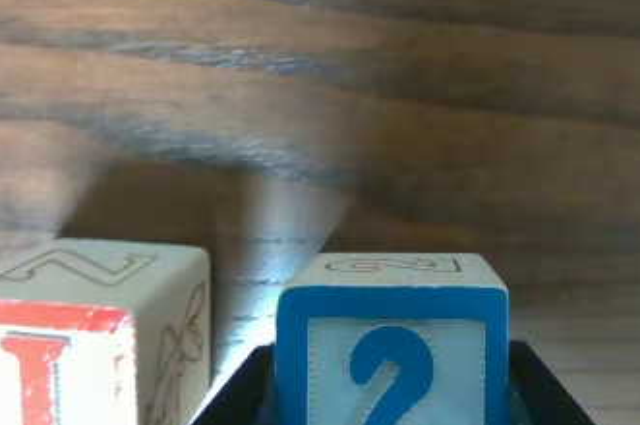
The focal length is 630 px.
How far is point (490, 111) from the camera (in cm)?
10.5
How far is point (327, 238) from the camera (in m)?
0.11
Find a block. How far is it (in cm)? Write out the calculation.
Location: (393, 335)
Opposite edges: (277, 383), (507, 383)
Apparent size = 507 - 277 = 230 px
True size ≈ 3.0 cm
Distance from the camera = focal length * true size / apparent size = 630 * 3.0 / 230 = 8.2 cm
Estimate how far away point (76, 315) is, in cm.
8.3
